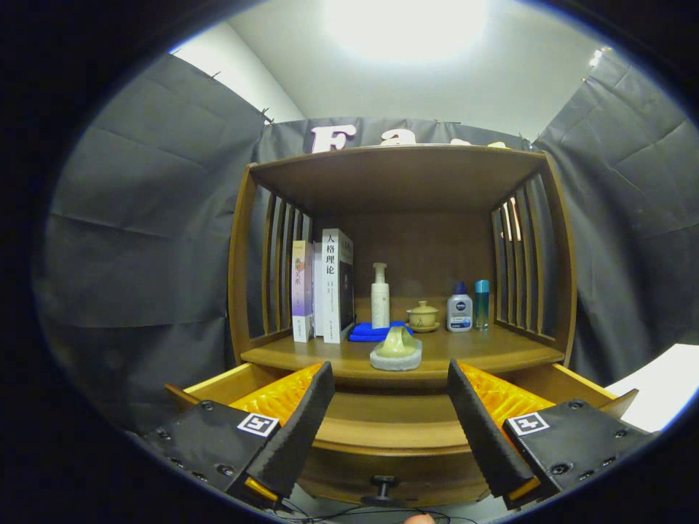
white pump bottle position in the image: 381,294
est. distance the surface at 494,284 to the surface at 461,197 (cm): 29
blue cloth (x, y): 368,332
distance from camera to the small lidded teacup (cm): 52
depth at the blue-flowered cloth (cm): Not visible.
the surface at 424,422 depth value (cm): 26
